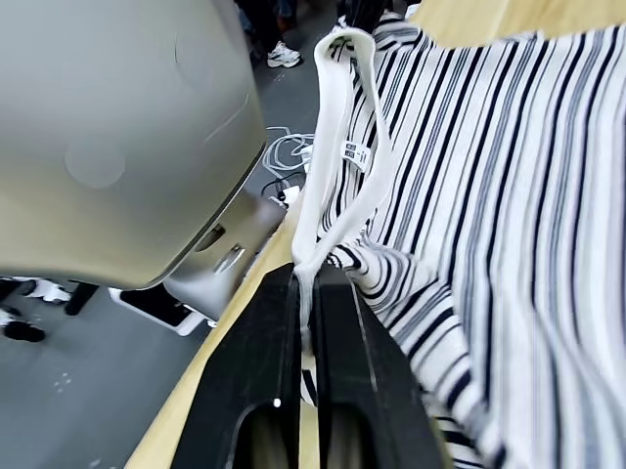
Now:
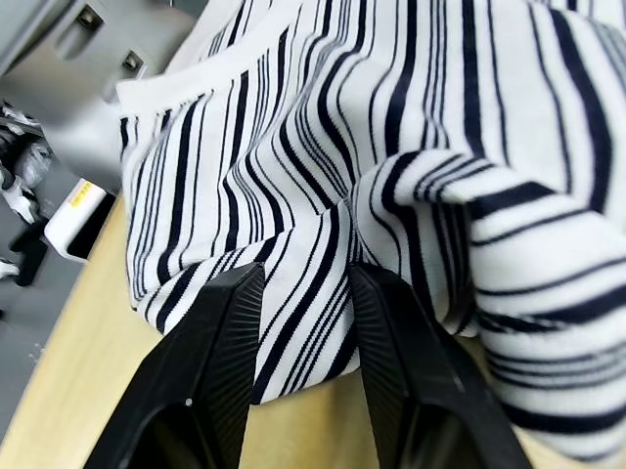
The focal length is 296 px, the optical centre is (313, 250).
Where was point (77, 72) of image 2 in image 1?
[202, 257]
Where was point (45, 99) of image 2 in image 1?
[176, 268]
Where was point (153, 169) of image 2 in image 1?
hidden
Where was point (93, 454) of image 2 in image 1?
on the gripper
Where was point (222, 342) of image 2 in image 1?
on the gripper
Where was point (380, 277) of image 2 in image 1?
on the gripper
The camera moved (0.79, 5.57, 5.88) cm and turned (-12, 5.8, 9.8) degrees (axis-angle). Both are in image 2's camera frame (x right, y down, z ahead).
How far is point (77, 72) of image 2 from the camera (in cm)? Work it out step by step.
In image 1: (202, 257)
Lens distortion: small
Without the rotation = (202, 257) rotated by (12, -5.8, -9.8) degrees = (163, 216)
Disparity in y = 216 − 72 = 144 px
Pixels from centre = 216 − 250 = -34 px
Depth = (focal length × move down − pixels from centre × move ahead) / disparity = (296 × 5.57 − (-34) × 5.88) / 144 = (1648.72 − (-199.92)) / 144 = 1848.64 / 144 = 12.8 cm
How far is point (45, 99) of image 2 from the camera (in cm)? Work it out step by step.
In image 1: (176, 268)
Lens distortion: small
Without the rotation = (176, 268) rotated by (12, -5.8, -9.8) degrees = (138, 232)
Disparity in y = 232 − 99 = 133 px
Pixels from centre = 232 − 250 = -18 px
Depth = (focal length × move down − pixels from centre × move ahead) / disparity = (296 × 5.57 − (-18) × 5.88) / 133 = (1648.72 − (-105.84)) / 133 = 1754.56 / 133 = 13.2 cm
